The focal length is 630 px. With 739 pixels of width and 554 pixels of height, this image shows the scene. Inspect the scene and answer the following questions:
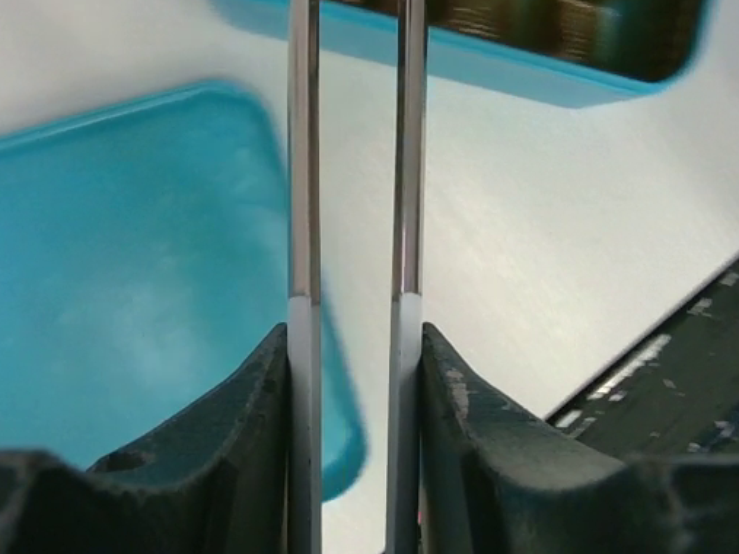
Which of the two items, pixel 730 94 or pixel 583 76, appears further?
pixel 730 94

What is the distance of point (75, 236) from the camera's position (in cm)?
25.3

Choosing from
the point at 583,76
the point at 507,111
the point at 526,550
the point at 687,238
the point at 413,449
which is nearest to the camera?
the point at 526,550

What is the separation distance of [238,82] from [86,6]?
0.06 m

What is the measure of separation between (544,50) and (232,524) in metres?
0.25

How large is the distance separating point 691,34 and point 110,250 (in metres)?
0.24

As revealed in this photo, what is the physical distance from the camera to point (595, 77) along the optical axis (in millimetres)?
222

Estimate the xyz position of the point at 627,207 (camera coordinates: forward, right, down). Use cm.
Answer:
(29.0, 11.9, -3.2)

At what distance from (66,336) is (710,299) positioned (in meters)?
0.29

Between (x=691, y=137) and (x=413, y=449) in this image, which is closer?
(x=413, y=449)

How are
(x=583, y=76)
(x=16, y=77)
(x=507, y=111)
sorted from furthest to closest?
(x=507, y=111) → (x=16, y=77) → (x=583, y=76)

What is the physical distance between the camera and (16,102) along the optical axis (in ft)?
0.80

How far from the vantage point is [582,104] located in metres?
0.27

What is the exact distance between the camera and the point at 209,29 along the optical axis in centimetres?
25.0

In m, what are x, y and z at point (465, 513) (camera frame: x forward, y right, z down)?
(0.073, 0.011, 0.027)

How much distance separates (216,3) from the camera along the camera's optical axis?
0.815ft

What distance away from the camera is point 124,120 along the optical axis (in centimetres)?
24.9

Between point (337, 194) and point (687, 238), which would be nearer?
point (337, 194)

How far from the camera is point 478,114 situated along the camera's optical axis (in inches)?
10.72

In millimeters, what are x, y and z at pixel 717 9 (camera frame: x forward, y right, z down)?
(280, 158, -121)

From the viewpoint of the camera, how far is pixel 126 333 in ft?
0.86

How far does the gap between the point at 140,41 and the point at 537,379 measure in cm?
22.7

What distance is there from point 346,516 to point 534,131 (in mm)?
194
